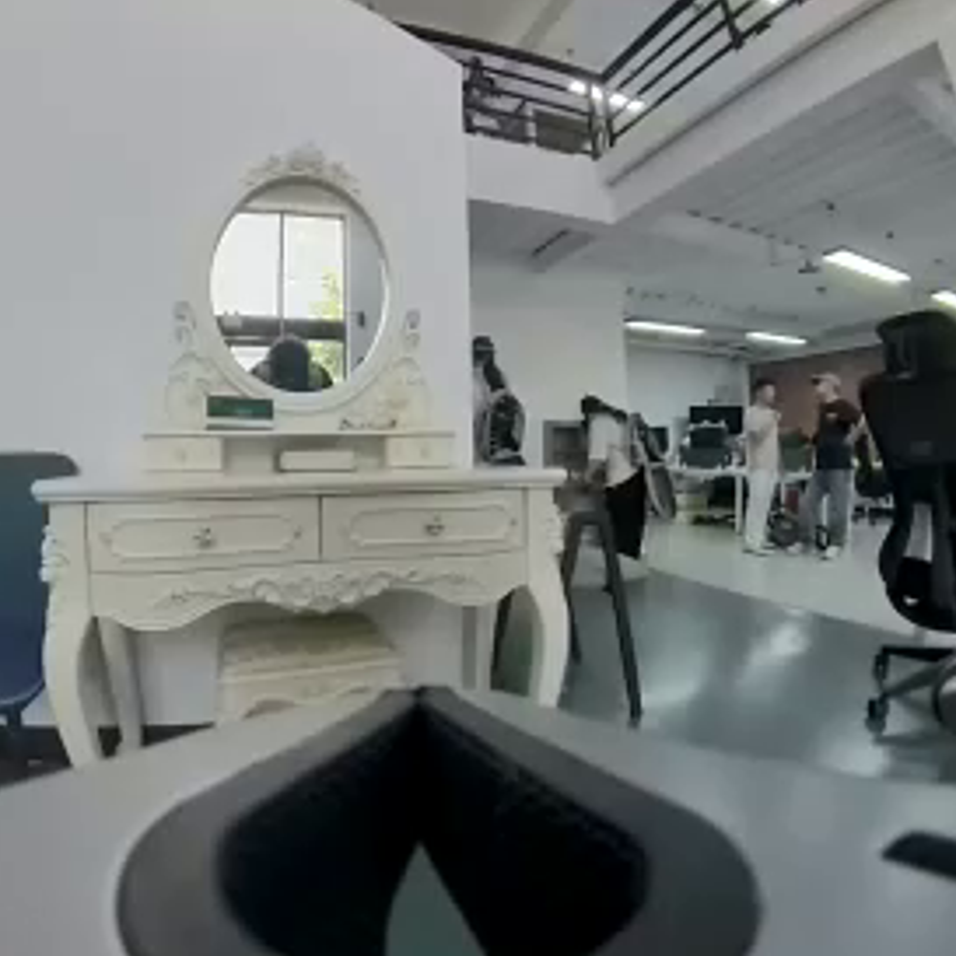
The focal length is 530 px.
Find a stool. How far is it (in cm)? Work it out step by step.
Pixel: (292, 663)
Edge pixels: (221, 674), (386, 642)
Span in pixels = √((386 - 221)² + (674 - 642)²) = 168 px
Actual span ≈ 32.7 cm
Depth = focal length × actual span / span in pixels = 530 × 32.7 / 168 = 103.2 cm
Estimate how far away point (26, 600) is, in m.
1.03
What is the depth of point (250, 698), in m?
0.93
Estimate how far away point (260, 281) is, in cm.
126.5
